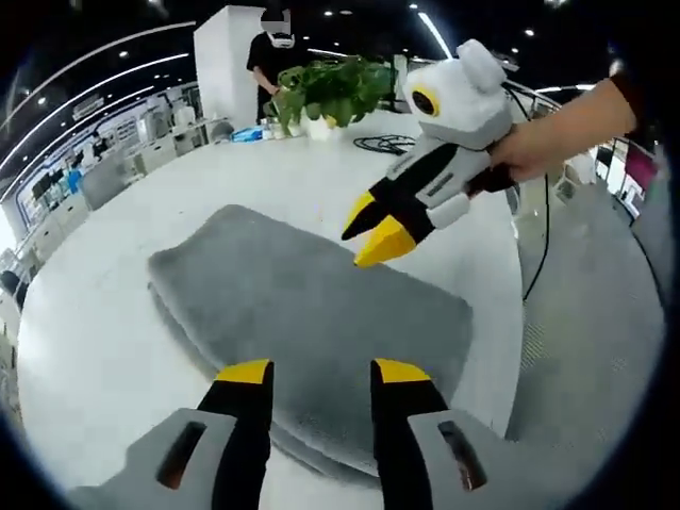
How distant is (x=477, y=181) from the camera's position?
140mm

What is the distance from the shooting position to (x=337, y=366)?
163 millimetres

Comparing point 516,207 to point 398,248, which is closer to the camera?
point 398,248

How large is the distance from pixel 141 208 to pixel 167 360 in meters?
0.493

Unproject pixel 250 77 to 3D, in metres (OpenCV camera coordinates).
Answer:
(-1.200, -2.463, 2.208)

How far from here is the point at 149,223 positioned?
34.9cm

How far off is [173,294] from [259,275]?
0.343 feet

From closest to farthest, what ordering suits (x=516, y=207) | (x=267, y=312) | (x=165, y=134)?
(x=267, y=312), (x=516, y=207), (x=165, y=134)

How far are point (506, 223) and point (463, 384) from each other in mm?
326

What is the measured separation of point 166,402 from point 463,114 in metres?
0.333

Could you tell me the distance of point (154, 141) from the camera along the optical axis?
1.695 metres

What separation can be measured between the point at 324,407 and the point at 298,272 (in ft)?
0.464

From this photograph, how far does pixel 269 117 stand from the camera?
25.60 inches

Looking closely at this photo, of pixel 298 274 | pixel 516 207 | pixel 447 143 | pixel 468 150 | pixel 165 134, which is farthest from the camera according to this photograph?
pixel 165 134

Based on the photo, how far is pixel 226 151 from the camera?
676 millimetres

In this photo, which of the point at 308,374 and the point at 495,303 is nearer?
the point at 308,374

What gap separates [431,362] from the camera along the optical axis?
165mm

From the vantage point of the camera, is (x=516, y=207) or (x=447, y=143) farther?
(x=516, y=207)

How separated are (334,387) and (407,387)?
0.089 meters

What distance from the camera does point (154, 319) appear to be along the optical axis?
190 millimetres

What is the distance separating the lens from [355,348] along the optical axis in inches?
6.94

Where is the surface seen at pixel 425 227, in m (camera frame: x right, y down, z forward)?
(0.064, -0.021, 0.160)

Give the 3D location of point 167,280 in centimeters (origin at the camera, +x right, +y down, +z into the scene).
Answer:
(-20.1, 2.9, 20.6)
